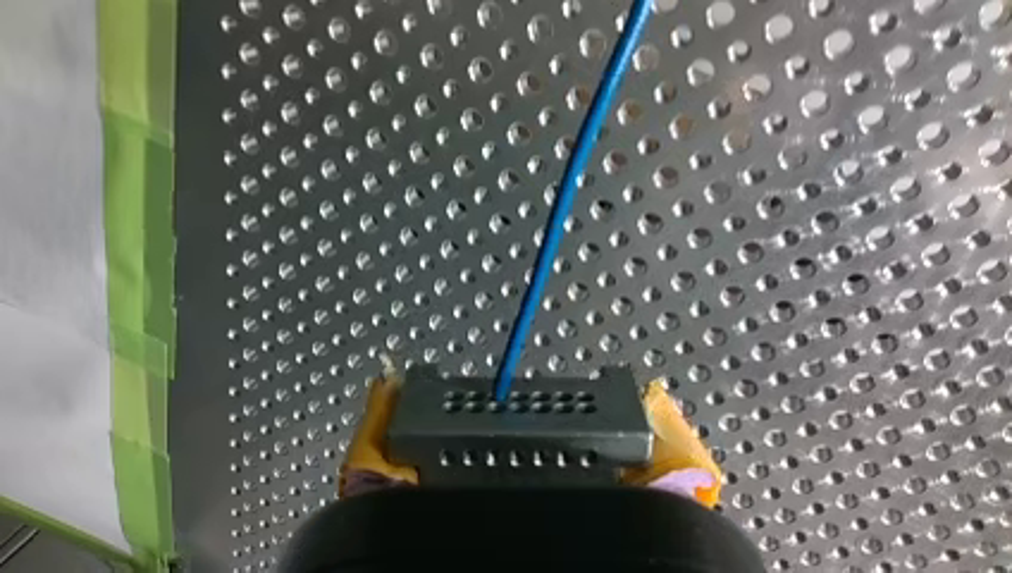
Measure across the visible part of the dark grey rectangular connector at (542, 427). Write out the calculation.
Actual span ~ 4.2 cm
Edge pixels: (390, 427), (648, 427)
Apparent span = 648 - 390 = 258 px
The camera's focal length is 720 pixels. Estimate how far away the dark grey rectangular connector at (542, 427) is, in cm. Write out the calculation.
Depth = focal length * actual span / apparent span = 720 * 4.2 / 258 = 11.7 cm
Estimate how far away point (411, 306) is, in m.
0.342
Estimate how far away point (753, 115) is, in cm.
25.7
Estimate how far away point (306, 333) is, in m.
0.370
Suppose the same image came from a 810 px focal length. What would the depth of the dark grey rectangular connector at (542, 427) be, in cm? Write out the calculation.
Depth = focal length * actual span / apparent span = 810 * 4.2 / 258 = 13.2 cm
